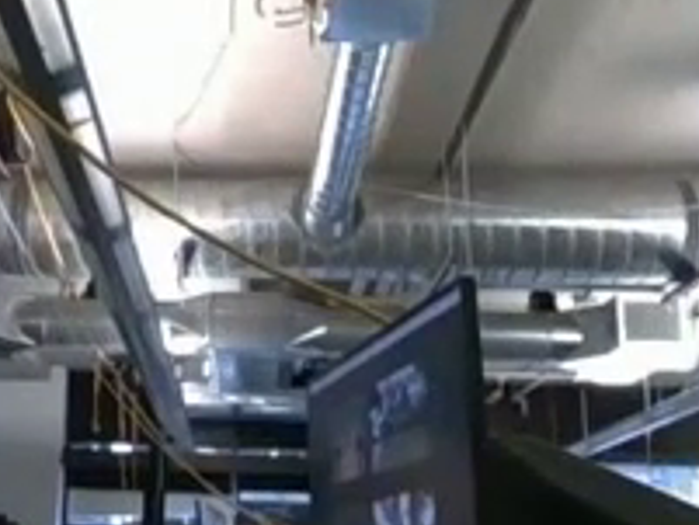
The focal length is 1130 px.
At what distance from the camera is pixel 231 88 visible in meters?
3.952

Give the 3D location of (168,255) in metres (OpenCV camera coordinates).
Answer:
(-0.774, -0.031, 4.802)

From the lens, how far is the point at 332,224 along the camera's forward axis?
4.501 metres

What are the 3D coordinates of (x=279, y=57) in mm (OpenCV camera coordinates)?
(-242, -678, 3807)

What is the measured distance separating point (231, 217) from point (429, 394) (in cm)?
329.9

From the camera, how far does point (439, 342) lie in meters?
1.279

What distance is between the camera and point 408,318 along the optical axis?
137.8 cm

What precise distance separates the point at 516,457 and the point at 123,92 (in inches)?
155.29

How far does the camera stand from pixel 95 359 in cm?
565.8

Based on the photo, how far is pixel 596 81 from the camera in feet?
13.696

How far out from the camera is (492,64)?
157.74 inches

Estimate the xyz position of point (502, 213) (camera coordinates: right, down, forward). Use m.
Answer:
(0.548, -0.186, 4.630)

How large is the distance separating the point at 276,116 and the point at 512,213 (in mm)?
1040

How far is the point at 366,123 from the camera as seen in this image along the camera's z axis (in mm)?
3791

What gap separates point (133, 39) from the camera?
142.30 inches
